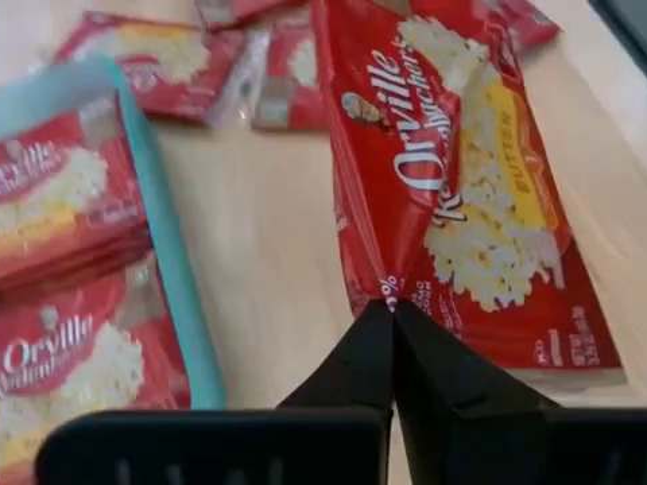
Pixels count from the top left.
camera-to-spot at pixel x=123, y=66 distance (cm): 36.9
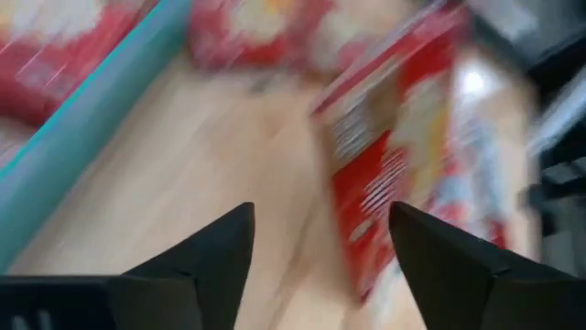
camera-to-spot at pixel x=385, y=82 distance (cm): 12.7
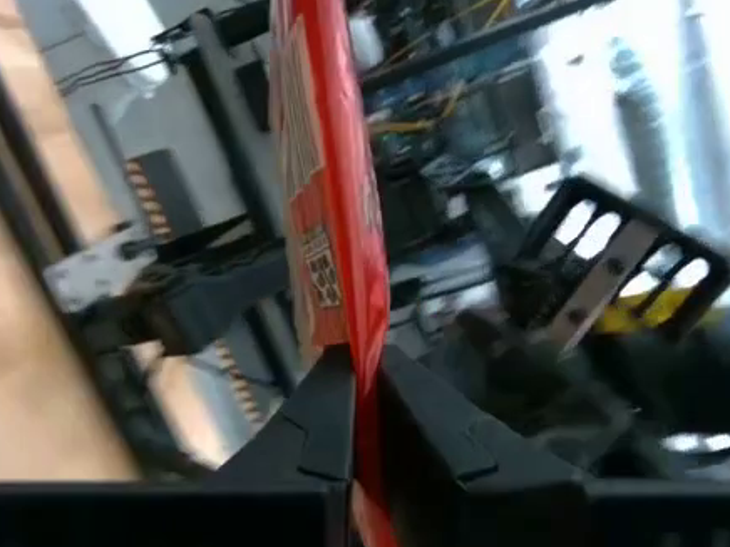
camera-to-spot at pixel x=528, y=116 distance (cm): 378.1
